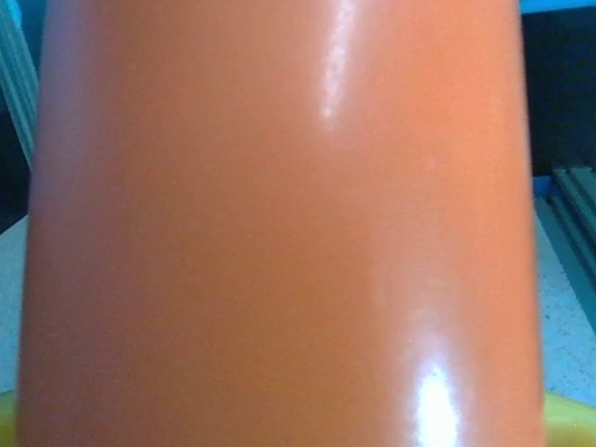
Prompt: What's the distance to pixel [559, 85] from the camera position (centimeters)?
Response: 62

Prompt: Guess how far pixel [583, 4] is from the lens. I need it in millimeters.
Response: 578

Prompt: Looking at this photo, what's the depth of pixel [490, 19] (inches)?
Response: 2

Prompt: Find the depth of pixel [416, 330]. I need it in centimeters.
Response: 5

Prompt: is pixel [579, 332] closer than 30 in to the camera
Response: Yes.

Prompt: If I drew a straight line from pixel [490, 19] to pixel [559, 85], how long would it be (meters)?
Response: 0.66

